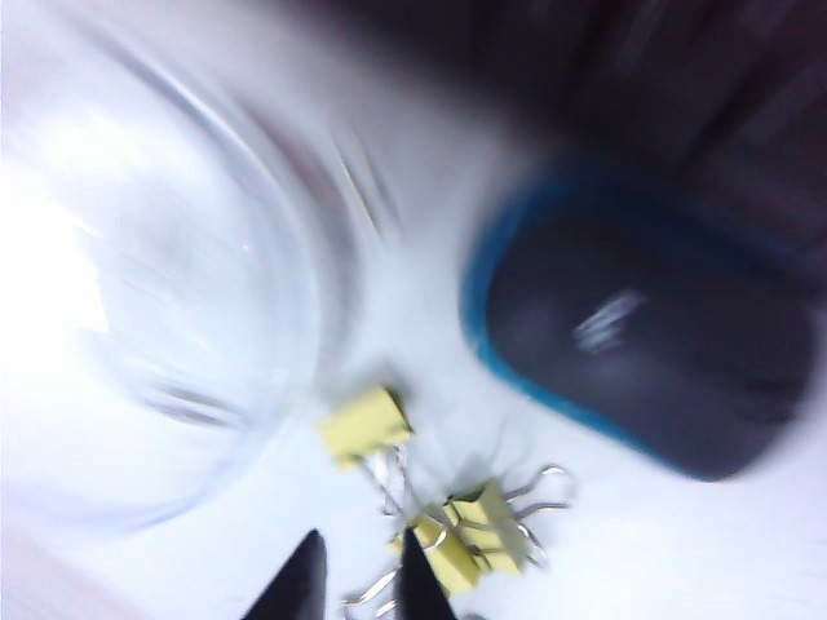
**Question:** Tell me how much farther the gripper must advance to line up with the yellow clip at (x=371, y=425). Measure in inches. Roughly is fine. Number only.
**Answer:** 3

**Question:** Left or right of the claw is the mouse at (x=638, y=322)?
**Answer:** right

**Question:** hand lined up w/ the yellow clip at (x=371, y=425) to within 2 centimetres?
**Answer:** no

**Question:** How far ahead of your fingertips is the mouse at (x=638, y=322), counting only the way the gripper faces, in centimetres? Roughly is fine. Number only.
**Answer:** 4

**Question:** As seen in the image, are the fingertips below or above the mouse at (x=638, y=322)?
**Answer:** below

